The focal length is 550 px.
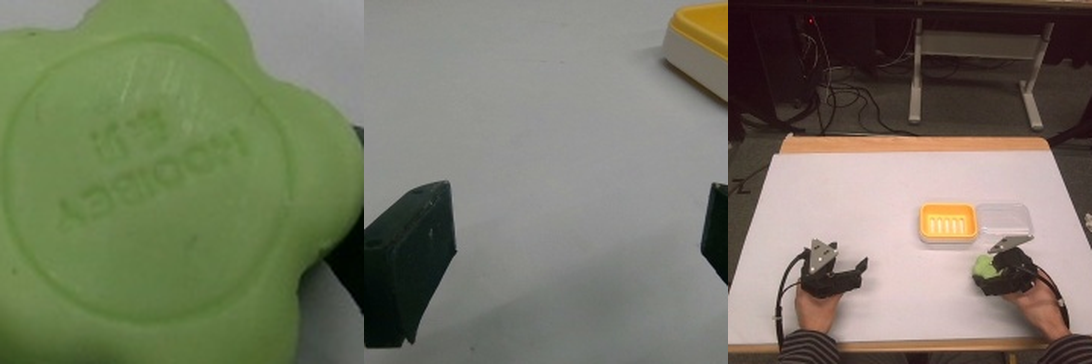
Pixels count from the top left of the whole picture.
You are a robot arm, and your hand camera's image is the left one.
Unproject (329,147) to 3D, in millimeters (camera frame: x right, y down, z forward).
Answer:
(17, -4, 69)

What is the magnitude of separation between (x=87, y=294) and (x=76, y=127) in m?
0.021

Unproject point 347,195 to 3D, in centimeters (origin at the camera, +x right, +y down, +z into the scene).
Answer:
(1.9, 0.1, 7.0)

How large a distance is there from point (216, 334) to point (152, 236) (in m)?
0.014

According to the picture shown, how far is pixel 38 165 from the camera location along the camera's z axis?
70mm

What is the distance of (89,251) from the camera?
2.75 inches

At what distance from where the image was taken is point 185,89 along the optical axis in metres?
0.075

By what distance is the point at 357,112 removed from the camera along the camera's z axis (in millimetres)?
119

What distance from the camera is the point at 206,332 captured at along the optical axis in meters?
0.072

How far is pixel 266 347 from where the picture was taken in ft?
0.229

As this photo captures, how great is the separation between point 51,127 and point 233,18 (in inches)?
1.09

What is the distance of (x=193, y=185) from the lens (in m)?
0.073

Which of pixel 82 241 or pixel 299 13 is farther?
pixel 299 13

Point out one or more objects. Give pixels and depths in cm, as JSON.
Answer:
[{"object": "green flower-shaped soap", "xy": [145, 200], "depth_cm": 7.2}]

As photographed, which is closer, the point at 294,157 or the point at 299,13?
the point at 294,157

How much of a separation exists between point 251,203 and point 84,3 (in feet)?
0.207

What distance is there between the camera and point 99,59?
0.075 meters
